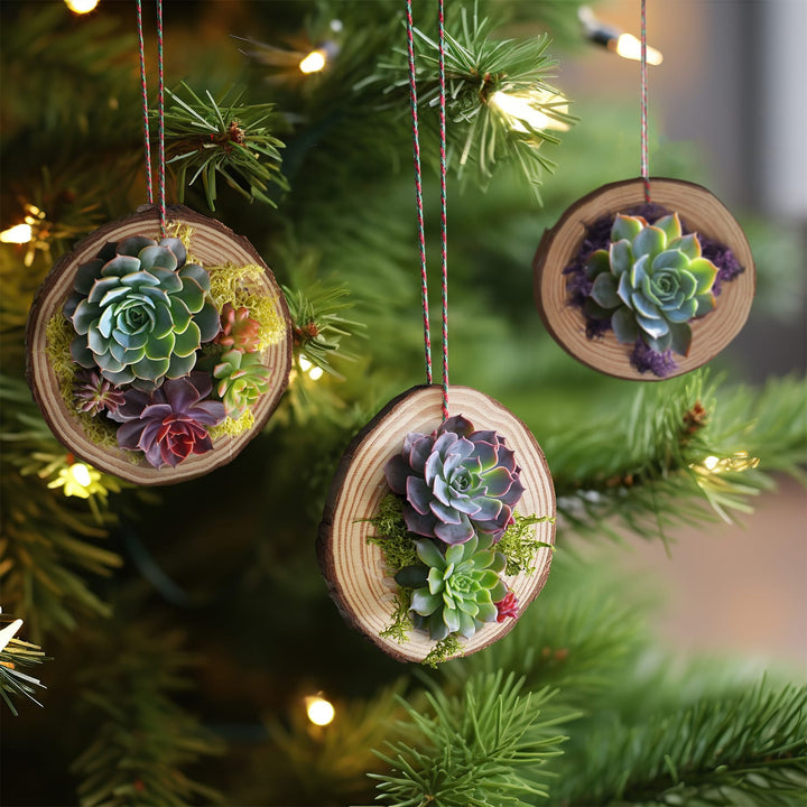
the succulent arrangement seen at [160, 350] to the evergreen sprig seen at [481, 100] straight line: 14.0 centimetres.
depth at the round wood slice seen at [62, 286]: 42.1 centimetres.
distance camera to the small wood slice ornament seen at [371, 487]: 43.1 centimetres.
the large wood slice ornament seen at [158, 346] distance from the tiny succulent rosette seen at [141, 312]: 1.2 centimetres.
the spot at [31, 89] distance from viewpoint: 55.6 centimetres.
